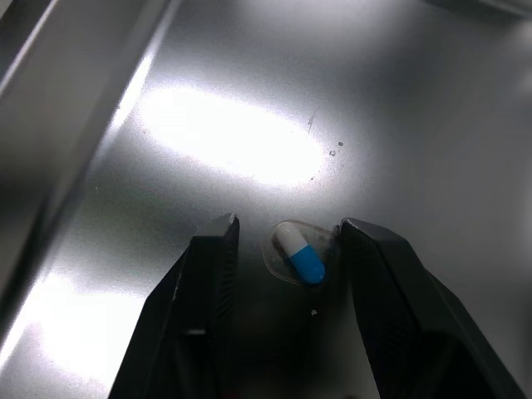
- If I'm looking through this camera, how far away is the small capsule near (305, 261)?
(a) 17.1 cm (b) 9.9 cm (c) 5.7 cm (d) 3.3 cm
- (b) 9.9 cm
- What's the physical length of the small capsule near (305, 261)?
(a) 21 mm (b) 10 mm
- (a) 21 mm
